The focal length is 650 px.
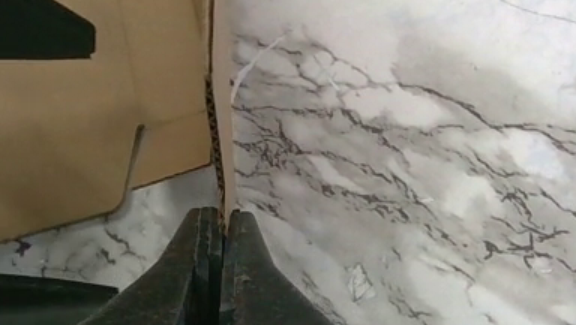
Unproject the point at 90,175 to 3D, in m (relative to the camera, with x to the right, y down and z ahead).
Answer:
(-0.069, 0.005, 0.224)

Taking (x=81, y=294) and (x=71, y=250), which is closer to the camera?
(x=81, y=294)

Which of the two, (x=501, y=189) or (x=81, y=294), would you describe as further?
(x=501, y=189)

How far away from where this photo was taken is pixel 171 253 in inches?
4.40

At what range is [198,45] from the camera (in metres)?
0.24

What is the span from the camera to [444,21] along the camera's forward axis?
23.5 centimetres

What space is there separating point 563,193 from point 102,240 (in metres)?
0.15

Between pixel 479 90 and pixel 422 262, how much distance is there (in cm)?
6.3

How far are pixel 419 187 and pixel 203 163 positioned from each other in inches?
2.87

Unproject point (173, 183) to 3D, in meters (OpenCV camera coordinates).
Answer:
(-0.040, 0.007, 0.223)

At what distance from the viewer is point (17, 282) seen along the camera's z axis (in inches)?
5.28

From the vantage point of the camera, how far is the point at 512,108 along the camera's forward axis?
223mm

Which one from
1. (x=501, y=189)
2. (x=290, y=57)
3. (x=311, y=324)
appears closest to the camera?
(x=311, y=324)

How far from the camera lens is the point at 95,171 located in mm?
224

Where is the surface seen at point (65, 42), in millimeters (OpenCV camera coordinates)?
(-66, -35, 187)

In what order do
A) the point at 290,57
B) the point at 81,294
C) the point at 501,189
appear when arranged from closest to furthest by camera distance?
the point at 81,294
the point at 501,189
the point at 290,57

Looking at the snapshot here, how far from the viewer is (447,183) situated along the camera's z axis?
0.22 meters

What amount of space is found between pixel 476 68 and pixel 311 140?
0.205 feet

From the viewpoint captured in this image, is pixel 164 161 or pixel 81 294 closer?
pixel 81 294

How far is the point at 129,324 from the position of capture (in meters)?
0.08

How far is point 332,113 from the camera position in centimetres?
22.7

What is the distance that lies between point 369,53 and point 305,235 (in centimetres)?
7.0

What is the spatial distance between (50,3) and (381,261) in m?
0.13
